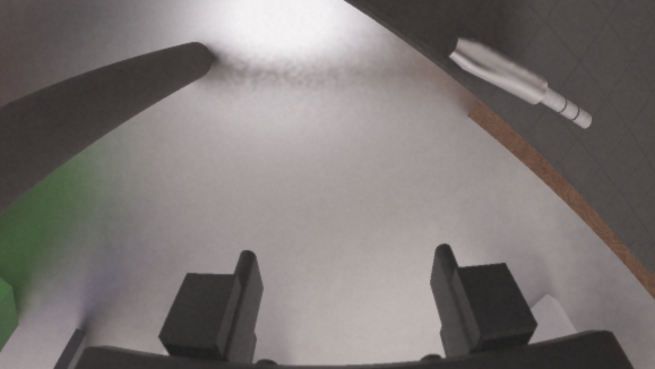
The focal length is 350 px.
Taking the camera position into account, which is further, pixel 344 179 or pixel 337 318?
pixel 337 318

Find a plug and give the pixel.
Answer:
[511, 77]

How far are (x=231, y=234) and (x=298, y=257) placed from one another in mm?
202

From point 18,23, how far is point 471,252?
1.526 meters

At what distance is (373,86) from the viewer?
2.532 ft

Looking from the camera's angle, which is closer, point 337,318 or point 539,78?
point 539,78

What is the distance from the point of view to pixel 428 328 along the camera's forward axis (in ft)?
3.769

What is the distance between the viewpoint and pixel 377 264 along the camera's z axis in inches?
39.57

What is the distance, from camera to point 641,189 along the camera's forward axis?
0.430ft

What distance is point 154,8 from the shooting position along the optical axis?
2.229 ft

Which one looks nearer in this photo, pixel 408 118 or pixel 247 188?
pixel 408 118

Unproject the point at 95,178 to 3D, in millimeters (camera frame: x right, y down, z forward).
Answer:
(-685, -20, 879)

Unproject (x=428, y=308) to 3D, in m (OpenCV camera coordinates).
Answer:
(0.338, 0.418, 1.098)

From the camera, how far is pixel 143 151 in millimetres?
843

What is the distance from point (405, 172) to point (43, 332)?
1.886 m

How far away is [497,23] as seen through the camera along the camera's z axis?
0.102m

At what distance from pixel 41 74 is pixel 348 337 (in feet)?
4.301

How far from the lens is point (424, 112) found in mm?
798
